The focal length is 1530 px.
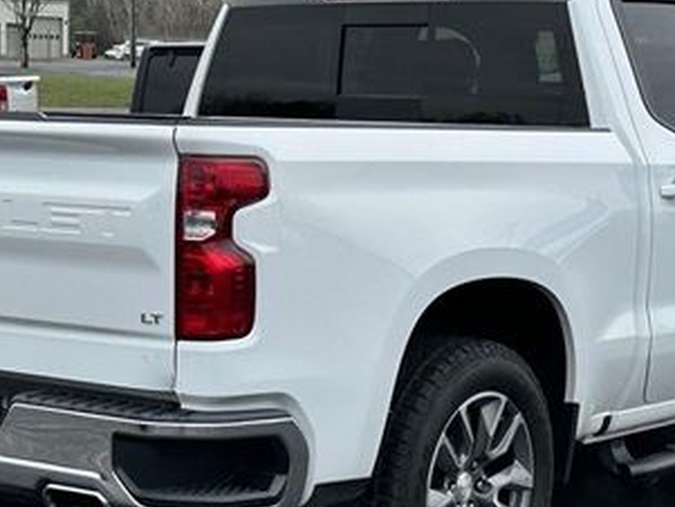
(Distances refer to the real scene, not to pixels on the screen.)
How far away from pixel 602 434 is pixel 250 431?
67.9 inches

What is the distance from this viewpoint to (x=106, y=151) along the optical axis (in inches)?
150

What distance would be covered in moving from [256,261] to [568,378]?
148cm

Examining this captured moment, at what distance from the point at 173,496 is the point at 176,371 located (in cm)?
31

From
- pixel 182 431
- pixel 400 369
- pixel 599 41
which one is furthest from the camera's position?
pixel 599 41

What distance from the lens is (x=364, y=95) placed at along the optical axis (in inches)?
219

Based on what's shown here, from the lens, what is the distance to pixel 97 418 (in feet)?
12.4

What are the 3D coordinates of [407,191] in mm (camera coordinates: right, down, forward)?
(190, -168, 4176)

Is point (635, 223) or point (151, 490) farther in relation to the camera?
point (635, 223)

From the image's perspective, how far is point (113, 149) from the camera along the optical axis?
12.5ft

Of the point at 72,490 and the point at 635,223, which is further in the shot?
the point at 635,223

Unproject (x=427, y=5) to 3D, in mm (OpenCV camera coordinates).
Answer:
(320, -882, 5458)

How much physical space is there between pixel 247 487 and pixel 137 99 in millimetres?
4944

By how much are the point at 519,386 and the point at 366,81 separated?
146 cm

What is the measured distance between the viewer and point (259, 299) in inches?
149

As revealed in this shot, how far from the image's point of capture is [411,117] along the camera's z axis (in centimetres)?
548

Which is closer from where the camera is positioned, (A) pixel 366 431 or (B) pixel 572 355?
(A) pixel 366 431

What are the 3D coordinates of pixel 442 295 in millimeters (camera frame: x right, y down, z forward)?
(301, 118, 4363)

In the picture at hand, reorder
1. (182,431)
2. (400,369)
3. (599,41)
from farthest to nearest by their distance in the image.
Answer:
1. (599,41)
2. (400,369)
3. (182,431)

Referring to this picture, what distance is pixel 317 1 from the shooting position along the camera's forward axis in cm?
570

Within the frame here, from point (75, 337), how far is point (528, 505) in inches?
64.0

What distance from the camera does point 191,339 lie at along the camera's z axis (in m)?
3.75

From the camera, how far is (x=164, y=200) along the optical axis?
3732mm
